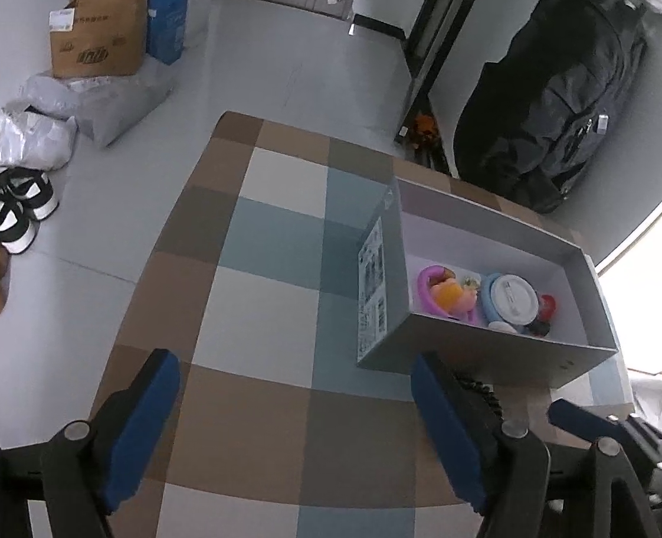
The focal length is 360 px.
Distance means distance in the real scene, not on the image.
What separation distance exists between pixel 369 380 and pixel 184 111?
1.03m

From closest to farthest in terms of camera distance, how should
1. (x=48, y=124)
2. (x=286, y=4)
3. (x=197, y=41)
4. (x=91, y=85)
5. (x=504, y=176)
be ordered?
(x=504, y=176) < (x=48, y=124) < (x=91, y=85) < (x=197, y=41) < (x=286, y=4)

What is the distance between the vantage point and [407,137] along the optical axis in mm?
1146

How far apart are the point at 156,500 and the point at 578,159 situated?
25.31 inches

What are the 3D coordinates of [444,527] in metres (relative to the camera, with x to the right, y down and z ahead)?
(0.066, 0.141, 0.156)

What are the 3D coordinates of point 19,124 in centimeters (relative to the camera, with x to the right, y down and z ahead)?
(-73.6, -35.2, 58.0)

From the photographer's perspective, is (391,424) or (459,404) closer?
(459,404)

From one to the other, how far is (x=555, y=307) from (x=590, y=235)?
0.32 metres

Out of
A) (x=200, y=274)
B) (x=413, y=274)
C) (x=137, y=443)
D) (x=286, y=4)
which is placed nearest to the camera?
(x=137, y=443)

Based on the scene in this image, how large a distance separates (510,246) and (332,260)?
0.14m

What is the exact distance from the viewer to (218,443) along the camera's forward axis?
5.96 inches

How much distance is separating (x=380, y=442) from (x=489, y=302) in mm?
130

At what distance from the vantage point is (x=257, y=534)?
131 mm

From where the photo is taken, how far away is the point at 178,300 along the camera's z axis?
0.19m

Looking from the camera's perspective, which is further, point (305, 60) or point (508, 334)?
point (305, 60)

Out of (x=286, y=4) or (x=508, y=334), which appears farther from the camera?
(x=286, y=4)

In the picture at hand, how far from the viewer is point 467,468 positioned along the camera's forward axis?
7.1cm

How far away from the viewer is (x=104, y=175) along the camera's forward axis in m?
0.73

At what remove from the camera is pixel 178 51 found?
43.07 inches

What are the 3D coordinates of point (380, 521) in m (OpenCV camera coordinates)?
(0.028, 0.127, 0.151)

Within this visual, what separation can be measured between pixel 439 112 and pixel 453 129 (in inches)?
6.93

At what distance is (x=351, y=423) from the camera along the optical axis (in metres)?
0.18

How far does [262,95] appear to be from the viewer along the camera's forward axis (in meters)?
1.13
